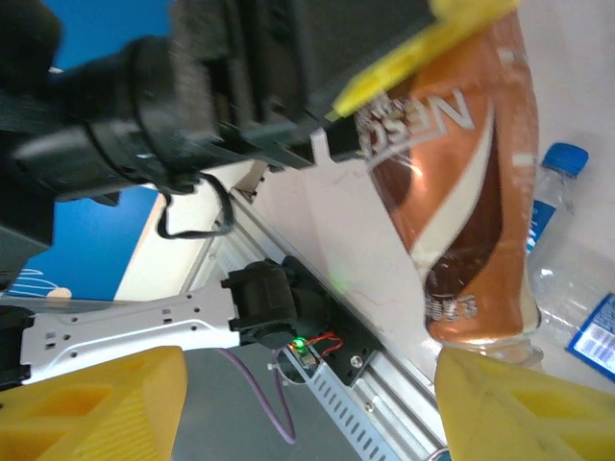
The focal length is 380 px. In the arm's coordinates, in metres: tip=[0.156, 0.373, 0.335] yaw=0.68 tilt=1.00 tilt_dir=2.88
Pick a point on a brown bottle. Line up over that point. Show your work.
Brown bottle: at (449, 139)
Going straight down, the gripper lands at: (560, 348)
Gap right in the image ~ 0.031 m (measured in the arm's xy plane; from this camera angle, the point appears left of the landing spot)
Gap up in the image ~ 0.062 m
Image right, in the arm's axes = (cos(yaw), sin(yaw)) = (cos(0.68), sin(0.68)) = (0.778, 0.629)
Image up, in the arm's axes = (-sin(yaw), cos(yaw)) = (-0.629, 0.778)
Move = gap right * image right + gap up * image up = 0.031 * (0.778, 0.629) + 0.062 * (-0.629, 0.778) = (-0.015, 0.068) m
New position = tip + move = (0.156, 0.373) + (-0.015, 0.068) = (0.141, 0.441) m
Distance to move = sqrt((-0.015)**2 + 0.068**2) = 0.070 m
Lined up to begin with (within 0.02 m)? 0.070 >= 0.02, so no
